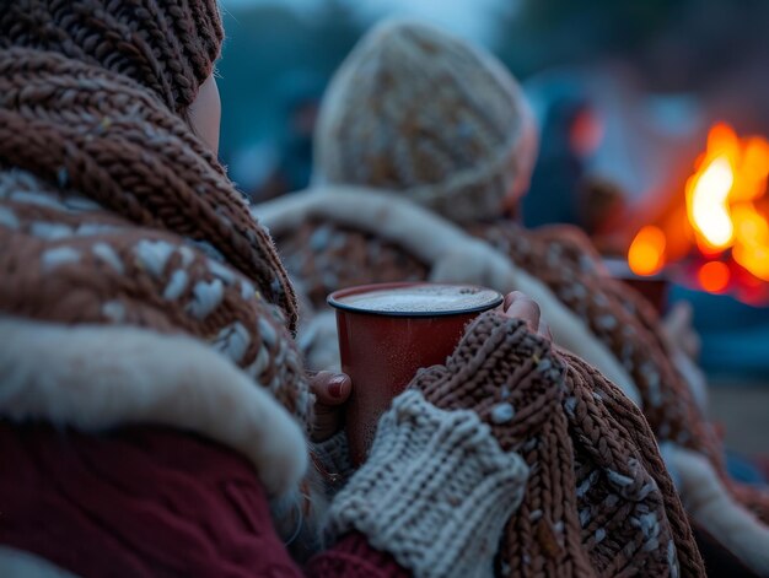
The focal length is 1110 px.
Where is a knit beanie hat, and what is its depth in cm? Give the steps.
Pixel: (425, 123)
Opposite edges: (329, 86), (531, 162)
Size in the image = √((531 - 329)² + (162 - 86)²) = 216 px
True size ≈ 18.6 cm
Distance from the camera = focal length · true size / size in the image = 1110 · 18.6 / 216 = 95.6 cm
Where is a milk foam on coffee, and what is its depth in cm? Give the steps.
Pixel: (423, 300)
Opposite edges: (339, 301), (499, 297)
Size in the image = √((499 - 339)² + (301 - 297)²) = 160 px
True size ≈ 9.5 cm
Distance from the camera = focal length · true size / size in the image = 1110 · 9.5 / 160 = 65.9 cm
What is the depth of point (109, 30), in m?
0.58
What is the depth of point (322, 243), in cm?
95.4
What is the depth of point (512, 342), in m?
0.60
